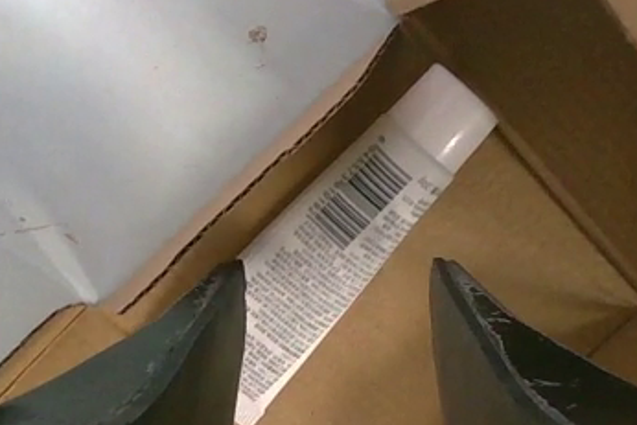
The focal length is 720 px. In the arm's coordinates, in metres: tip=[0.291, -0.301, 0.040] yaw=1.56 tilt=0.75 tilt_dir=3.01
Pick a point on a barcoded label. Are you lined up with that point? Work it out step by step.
Barcoded label: pixel (350, 216)
Spot straight below the gripper: (332, 251)
Gap right in the picture ~ 0.005 m
Gap up in the picture ~ 0.008 m
Picture right, in the arm's axes = (cos(yaw), sin(yaw)) = (cos(1.56), sin(1.56)) = (0.011, 1.000)
Picture up, in the arm's axes = (-sin(yaw), cos(yaw)) = (-1.000, 0.011)
Move = gap right * picture right + gap up * picture up = 0.005 * (0.011, 1.000) + 0.008 * (-1.000, 0.011) = (-0.008, 0.005) m
Target = tip + move = (0.291, -0.301) + (-0.008, 0.005) = (0.283, -0.296) m
Distance to move = sqrt((-0.008)**2 + 0.005**2) = 0.009 m
Lined up (within 0.02 m)? 0.009 < 0.02, so yes
